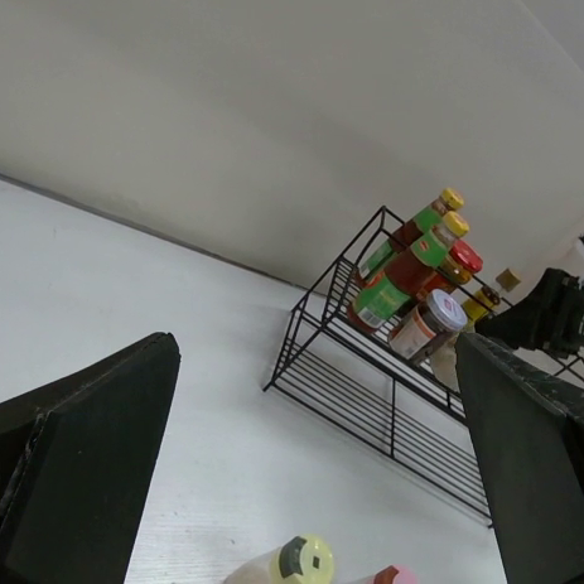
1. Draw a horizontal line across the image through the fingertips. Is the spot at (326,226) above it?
Yes.
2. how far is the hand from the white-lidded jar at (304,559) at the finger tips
The gap is 13.5 inches.
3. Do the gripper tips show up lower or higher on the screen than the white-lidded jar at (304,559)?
The gripper tips are higher in the photo.
